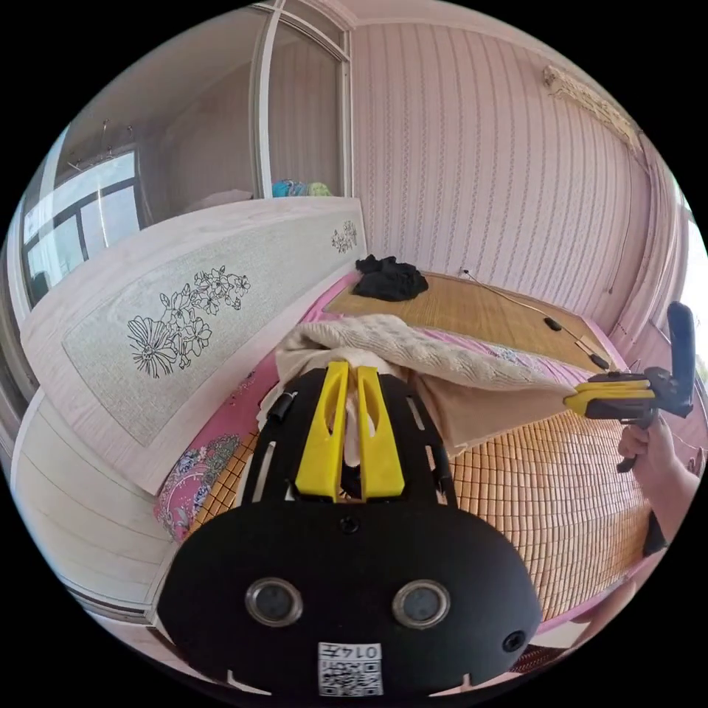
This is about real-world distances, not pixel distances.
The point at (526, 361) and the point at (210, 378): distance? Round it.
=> In the real scene, the point at (526, 361) and the point at (210, 378) are separated by 111 centimetres, point to point.
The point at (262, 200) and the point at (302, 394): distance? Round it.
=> In the real scene, the point at (262, 200) and the point at (302, 394) are separated by 73 centimetres, point to point.
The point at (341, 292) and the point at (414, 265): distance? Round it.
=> In the real scene, the point at (341, 292) and the point at (414, 265) are separated by 70 centimetres, point to point.
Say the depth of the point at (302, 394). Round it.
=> Measured from the camera, the point at (302, 394) is 9 centimetres away.
